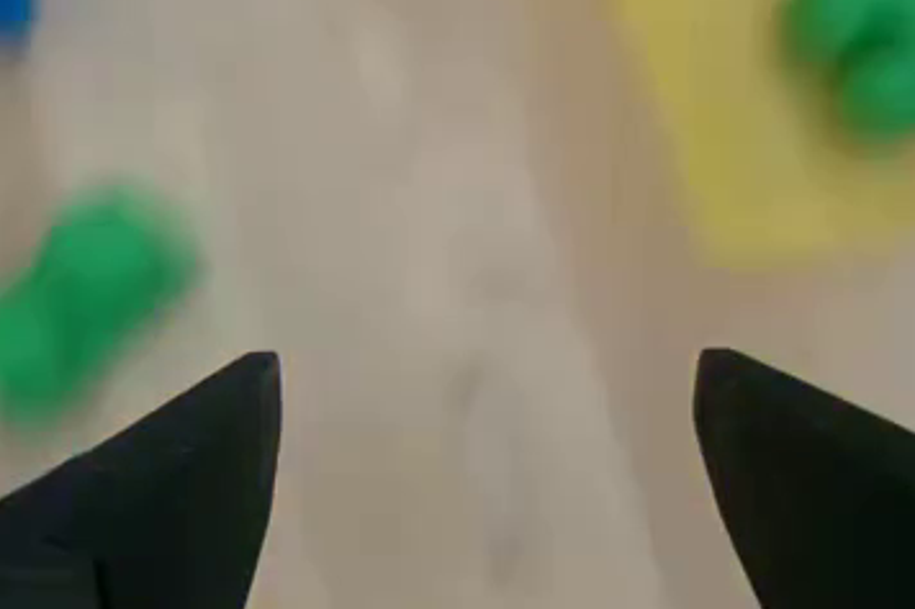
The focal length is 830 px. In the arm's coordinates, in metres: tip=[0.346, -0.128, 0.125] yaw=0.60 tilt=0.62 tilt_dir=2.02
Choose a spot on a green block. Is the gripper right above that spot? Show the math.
Green block: pixel (65, 299)
Going straight down, the gripper lands at: (391, 423)
Offset right in the picture: about -0.083 m
Offset up in the picture: about 0.028 m
Picture right, in the arm's axes = (cos(yaw), sin(yaw)) = (cos(0.60), sin(0.60)) = (0.825, 0.565)
Picture up, in the arm's axes = (-sin(yaw), cos(yaw)) = (-0.565, 0.825)
Move = offset right * picture right + offset up * picture up = -0.083 * (0.825, 0.565) + 0.028 * (-0.565, 0.825) = (-0.084, -0.024) m
New position = tip + move = (0.346, -0.128) + (-0.084, -0.024) = (0.262, -0.152) m
Length of the move = sqrt((-0.084)^2 + (-0.024)^2) = 0.087 m
Lined up (within 0.02 m)? 0.087 >= 0.02, so no
